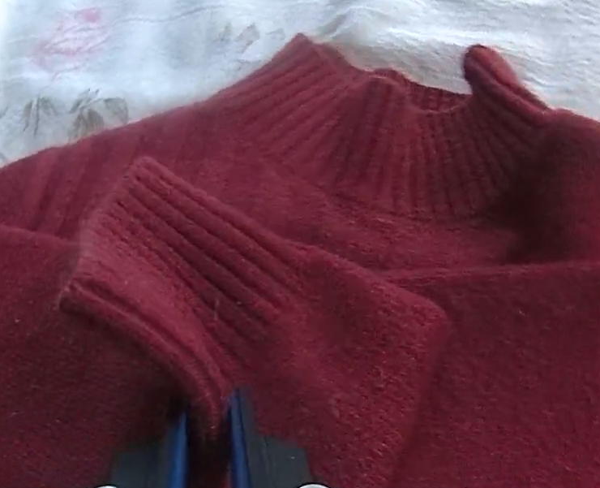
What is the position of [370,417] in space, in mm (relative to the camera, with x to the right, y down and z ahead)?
(22, 50, 138)

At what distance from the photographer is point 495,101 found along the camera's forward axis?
0.180 metres

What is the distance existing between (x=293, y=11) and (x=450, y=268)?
17.4 centimetres

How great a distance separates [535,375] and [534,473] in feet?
0.102

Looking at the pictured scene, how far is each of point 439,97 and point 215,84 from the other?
111 millimetres

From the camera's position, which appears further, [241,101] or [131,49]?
[131,49]

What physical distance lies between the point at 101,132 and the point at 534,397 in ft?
0.728

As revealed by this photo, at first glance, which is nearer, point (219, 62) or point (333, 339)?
point (333, 339)

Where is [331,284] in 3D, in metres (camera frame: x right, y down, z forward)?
(0.010, 0.012, 0.154)

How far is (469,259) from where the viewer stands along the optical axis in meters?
0.174

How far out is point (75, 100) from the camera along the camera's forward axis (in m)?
0.256

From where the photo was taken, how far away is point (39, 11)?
1.072 ft

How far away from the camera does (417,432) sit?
147 mm

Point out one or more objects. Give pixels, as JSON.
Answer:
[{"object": "ribbed sleeve cuff", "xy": [175, 264]}]

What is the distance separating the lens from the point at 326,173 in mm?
196

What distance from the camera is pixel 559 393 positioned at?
140 millimetres

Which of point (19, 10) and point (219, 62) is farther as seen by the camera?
point (19, 10)

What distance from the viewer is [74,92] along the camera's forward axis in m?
0.260
